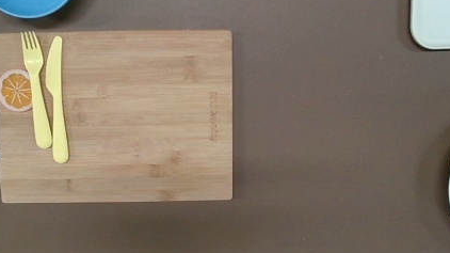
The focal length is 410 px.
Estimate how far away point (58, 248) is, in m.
0.602
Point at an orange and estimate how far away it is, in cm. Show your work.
Position in the image: (13, 84)
Endpoints: (14, 69), (14, 110)
Size in pixels = 110 - 69 = 41 px
Physical size ≈ 5.5 cm
Depth = focal length · physical size / size in pixels = 410 · 5.5 / 41 = 55.0 cm
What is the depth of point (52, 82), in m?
0.560
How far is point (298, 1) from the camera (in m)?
0.566
